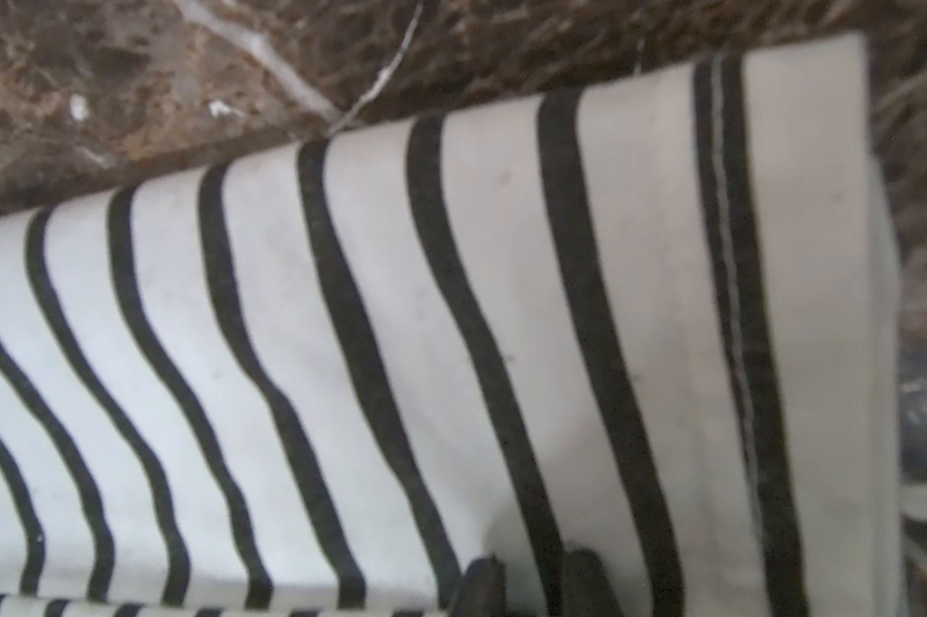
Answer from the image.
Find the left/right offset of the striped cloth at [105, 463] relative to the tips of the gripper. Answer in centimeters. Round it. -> 8 cm left.
